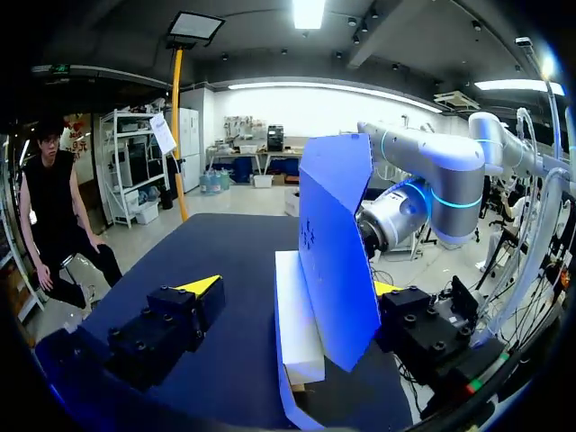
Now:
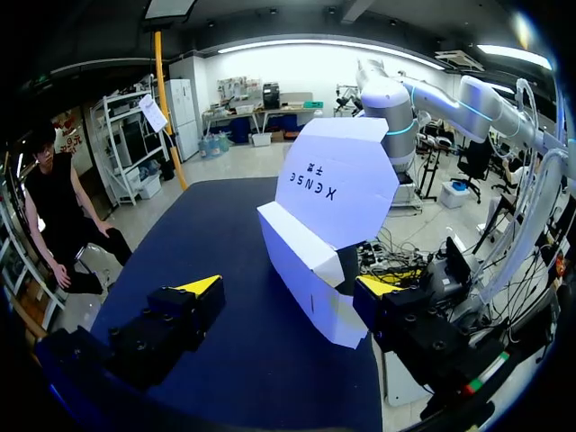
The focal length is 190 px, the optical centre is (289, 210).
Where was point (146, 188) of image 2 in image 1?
[143, 213]
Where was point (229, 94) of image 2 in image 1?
[234, 132]
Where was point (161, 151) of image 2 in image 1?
[162, 179]
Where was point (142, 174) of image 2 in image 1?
[141, 198]
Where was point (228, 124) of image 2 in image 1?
[230, 162]
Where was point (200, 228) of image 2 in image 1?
[202, 259]
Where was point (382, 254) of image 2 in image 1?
hidden
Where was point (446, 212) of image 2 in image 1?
[446, 254]
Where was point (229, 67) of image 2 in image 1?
[236, 105]
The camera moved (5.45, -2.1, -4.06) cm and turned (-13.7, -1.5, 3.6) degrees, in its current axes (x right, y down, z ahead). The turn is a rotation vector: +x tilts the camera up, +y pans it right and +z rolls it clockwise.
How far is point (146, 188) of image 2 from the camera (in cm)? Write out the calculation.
Same point in image 1: (143, 213)
Lens distortion: too large to triangulate
Depth by eye ≈ 233.4 cm
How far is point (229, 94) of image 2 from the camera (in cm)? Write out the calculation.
Same point in image 1: (234, 132)
Lens distortion: too large to triangulate
Depth by eye ≈ 414.3 cm
